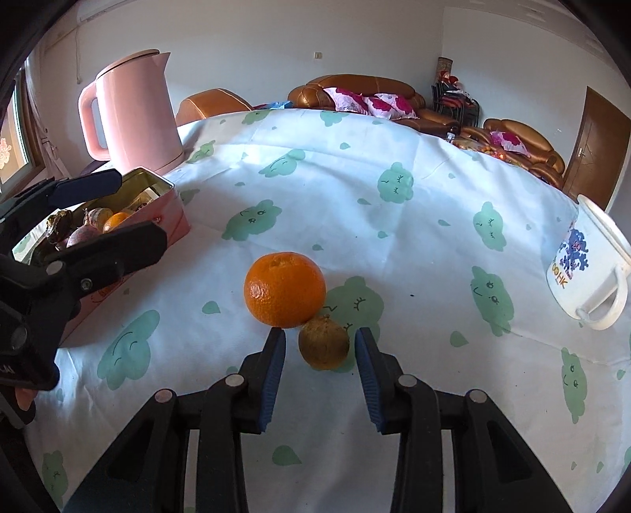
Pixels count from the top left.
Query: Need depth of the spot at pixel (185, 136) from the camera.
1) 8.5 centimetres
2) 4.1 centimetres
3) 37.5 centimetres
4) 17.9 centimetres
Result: 3
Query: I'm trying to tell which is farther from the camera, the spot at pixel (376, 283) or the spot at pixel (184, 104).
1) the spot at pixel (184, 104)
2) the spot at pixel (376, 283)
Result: 1
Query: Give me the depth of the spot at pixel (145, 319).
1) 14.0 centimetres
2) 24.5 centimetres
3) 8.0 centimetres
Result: 1
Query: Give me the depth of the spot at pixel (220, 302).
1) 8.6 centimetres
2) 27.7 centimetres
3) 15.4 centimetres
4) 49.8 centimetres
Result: 3
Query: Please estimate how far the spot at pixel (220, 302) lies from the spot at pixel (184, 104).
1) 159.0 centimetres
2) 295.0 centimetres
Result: 1
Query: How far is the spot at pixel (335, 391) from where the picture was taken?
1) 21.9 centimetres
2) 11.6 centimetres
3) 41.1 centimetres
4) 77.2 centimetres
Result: 2
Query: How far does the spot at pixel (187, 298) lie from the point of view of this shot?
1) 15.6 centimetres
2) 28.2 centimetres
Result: 1
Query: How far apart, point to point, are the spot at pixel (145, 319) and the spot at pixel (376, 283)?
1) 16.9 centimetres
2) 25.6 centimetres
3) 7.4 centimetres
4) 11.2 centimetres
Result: 1
